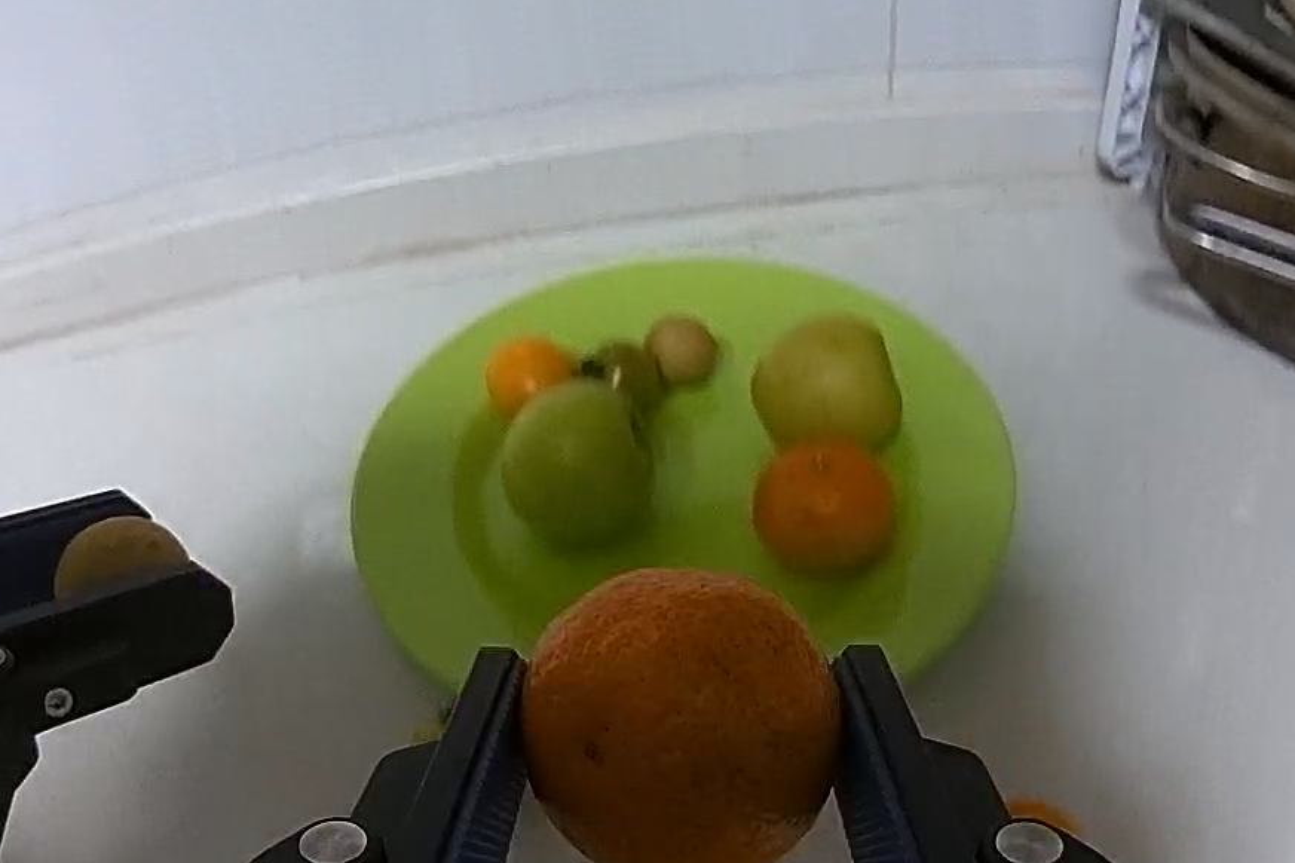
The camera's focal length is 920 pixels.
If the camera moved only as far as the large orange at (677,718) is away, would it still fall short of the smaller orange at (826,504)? yes
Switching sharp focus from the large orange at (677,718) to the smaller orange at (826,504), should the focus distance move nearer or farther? farther
